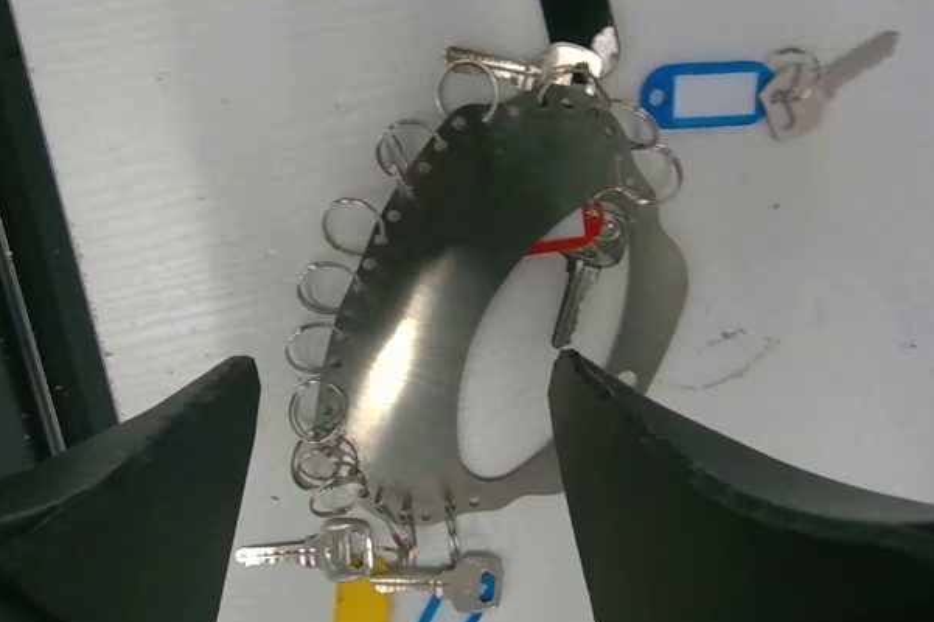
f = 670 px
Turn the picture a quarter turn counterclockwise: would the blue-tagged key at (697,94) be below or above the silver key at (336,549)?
above

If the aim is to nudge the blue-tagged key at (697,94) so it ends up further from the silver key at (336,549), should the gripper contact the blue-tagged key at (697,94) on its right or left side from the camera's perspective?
left

